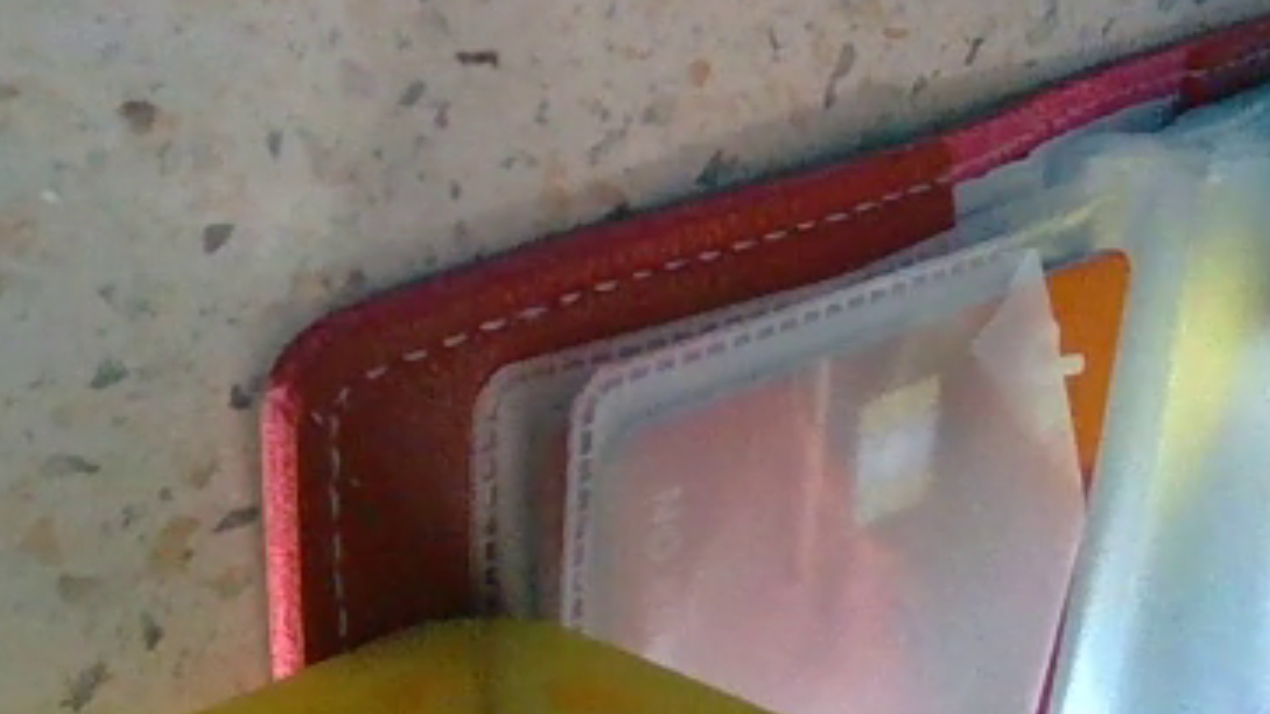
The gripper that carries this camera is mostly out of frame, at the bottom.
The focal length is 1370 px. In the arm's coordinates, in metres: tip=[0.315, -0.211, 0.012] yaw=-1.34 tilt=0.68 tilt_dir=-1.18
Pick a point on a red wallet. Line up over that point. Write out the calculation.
Red wallet: at (369, 411)
Where the gripper would land: (448, 660)
Error right in the image: about -0.009 m
Error up in the image: about 0.025 m
Image right, in the arm's axes = (cos(yaw), sin(yaw)) = (cos(-1.34), sin(-1.34)) = (0.229, -0.973)
Image up, in the arm's axes = (-sin(yaw), cos(yaw)) = (0.973, 0.229)
Move = error right * image right + error up * image up = -0.009 * (0.229, -0.973) + 0.025 * (0.973, 0.229) = (0.022, 0.014) m
Target = tip + move = (0.315, -0.211) + (0.022, 0.014) = (0.337, -0.197) m
Distance to move = sqrt(0.022^2 + 0.014^2) = 0.026 m
Already lined up (within 0.02 m)? 0.026 >= 0.02, so no
